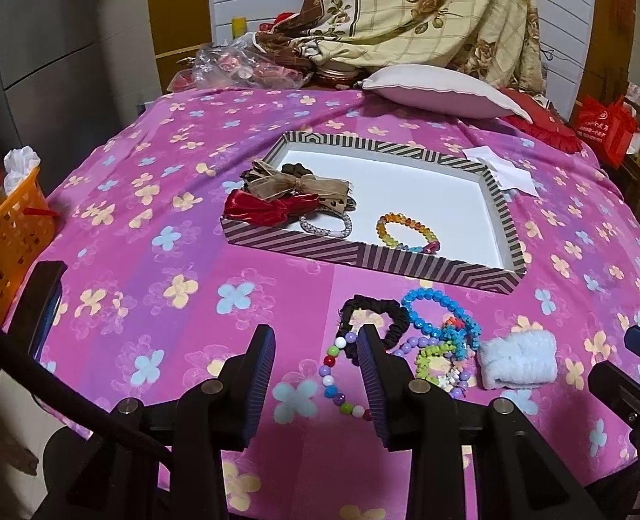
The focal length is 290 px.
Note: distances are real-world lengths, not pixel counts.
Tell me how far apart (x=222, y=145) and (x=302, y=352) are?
0.417 meters

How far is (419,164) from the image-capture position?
414mm

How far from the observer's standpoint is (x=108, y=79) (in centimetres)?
104.7

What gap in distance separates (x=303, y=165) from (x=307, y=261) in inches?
7.47

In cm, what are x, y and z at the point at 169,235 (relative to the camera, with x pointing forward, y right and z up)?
(32.0, -18.7, 3.1)

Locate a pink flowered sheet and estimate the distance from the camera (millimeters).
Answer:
(140,235), 317 millimeters

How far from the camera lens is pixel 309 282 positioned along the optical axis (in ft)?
0.921

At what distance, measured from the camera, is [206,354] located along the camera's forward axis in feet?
0.739

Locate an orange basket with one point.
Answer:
[1,244]

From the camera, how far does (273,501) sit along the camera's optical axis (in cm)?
14.9

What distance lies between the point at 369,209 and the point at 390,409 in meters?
0.302

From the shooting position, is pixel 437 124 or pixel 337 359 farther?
pixel 437 124

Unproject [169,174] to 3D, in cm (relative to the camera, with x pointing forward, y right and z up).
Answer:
(40.8, -24.5, 14.0)

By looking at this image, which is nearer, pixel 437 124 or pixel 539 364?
pixel 539 364

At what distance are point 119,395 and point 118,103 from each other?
1.749 meters

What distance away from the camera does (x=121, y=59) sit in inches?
38.84

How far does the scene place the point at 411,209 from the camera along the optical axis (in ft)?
1.158

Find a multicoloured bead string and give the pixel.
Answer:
(335, 372)

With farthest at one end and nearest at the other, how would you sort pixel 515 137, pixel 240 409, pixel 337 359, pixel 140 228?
pixel 515 137
pixel 140 228
pixel 337 359
pixel 240 409

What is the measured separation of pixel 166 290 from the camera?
26.6 cm
